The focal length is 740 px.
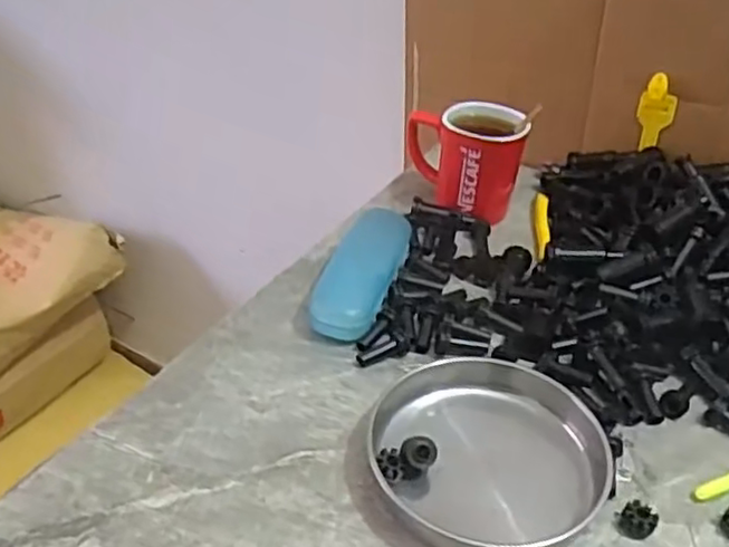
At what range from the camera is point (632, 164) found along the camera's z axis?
696 mm

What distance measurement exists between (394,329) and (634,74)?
1.178ft

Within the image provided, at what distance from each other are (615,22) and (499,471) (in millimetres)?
446

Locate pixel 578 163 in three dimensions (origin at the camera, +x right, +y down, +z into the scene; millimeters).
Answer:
(215, -110, 740)

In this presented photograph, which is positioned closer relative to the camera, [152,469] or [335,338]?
[152,469]

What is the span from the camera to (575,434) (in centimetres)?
45.1

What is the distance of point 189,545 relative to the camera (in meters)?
0.400

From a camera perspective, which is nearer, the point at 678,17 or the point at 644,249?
the point at 644,249

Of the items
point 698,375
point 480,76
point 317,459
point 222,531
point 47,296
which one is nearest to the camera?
point 222,531

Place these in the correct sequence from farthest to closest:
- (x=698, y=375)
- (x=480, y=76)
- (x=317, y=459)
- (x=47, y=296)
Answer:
1. (x=47, y=296)
2. (x=480, y=76)
3. (x=698, y=375)
4. (x=317, y=459)

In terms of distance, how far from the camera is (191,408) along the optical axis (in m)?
0.486

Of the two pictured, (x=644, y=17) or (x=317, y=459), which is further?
(x=644, y=17)

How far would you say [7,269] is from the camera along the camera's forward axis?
1215mm

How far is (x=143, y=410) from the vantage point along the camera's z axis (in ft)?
1.572

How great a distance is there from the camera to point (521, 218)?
0.712 metres

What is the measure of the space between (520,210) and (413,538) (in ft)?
1.303

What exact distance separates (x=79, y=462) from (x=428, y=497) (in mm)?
213

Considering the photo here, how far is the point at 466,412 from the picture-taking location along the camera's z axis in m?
0.460

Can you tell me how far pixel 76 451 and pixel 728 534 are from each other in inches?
15.31

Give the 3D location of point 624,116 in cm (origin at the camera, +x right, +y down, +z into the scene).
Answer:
(25.3, -15.2, 71.8)

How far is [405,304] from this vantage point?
56.3 cm

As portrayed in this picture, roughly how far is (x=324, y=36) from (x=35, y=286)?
3.557 feet

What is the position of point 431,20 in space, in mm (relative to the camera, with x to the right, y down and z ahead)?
(72, -270, 788)
